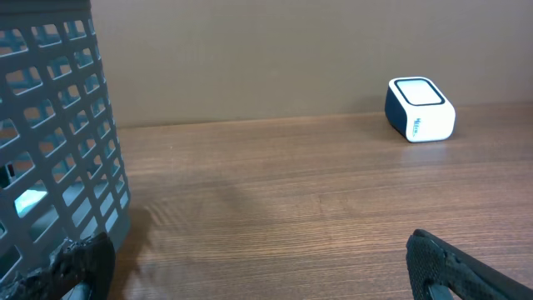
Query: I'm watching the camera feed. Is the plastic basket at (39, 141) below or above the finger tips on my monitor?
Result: above
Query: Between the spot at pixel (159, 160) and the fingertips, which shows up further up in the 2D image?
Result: the spot at pixel (159, 160)
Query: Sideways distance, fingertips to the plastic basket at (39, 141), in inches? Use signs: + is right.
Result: -6.1
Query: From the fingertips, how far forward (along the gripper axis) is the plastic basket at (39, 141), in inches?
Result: 3.7
